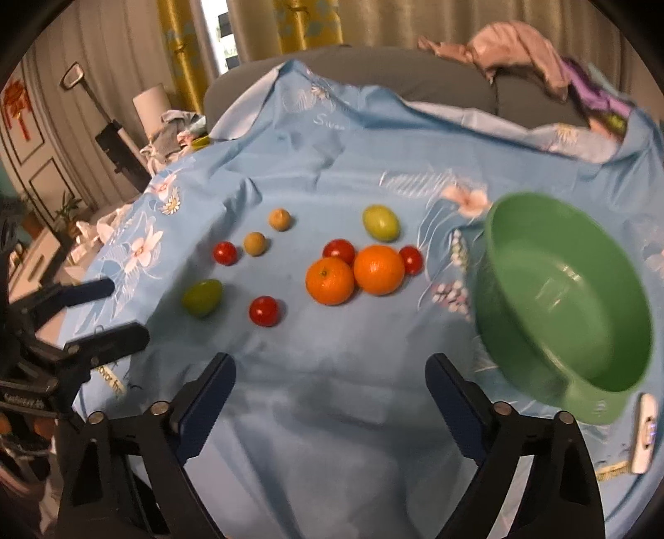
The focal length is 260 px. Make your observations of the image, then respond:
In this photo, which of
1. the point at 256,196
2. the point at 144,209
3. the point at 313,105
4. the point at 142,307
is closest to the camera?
the point at 142,307

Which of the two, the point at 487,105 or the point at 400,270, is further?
the point at 487,105

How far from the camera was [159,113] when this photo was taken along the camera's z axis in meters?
0.758

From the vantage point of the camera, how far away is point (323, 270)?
21.5cm

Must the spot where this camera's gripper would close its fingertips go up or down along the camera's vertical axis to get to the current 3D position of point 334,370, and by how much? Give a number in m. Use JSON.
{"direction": "down", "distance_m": 0.030}

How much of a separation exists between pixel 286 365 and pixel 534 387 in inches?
7.68

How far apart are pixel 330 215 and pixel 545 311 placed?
27.2 centimetres

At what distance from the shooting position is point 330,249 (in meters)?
0.246

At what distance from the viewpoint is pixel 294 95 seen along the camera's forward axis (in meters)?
0.471

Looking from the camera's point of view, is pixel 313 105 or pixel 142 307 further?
pixel 313 105

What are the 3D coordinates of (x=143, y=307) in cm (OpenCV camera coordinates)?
(-23.5, 2.8, 25.7)

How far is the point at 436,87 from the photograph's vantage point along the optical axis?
40.1cm

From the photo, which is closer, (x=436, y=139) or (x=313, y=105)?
(x=436, y=139)

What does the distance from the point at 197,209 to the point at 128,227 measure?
0.644 feet

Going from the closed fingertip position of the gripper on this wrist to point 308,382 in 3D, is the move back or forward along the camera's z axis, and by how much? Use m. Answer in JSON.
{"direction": "forward", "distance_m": 0.040}

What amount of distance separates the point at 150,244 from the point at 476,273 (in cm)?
43.7

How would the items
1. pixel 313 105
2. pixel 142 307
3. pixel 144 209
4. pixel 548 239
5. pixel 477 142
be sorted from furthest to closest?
1. pixel 313 105
2. pixel 477 142
3. pixel 144 209
4. pixel 142 307
5. pixel 548 239

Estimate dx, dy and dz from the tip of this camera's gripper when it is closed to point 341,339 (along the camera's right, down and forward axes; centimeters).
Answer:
(0.8, 0.9, 8.2)

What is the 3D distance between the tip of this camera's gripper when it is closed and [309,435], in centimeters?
7.3

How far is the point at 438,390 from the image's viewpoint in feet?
0.301

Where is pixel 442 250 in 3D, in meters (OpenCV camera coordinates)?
(0.109, -0.033, 0.233)

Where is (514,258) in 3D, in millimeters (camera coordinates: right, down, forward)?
(199, -28, 225)

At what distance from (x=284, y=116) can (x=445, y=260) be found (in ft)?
1.586

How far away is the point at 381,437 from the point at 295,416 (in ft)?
0.190

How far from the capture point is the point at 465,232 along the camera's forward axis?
8.84 inches

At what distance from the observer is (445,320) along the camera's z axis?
0.180 meters

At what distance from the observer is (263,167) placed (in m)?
0.408
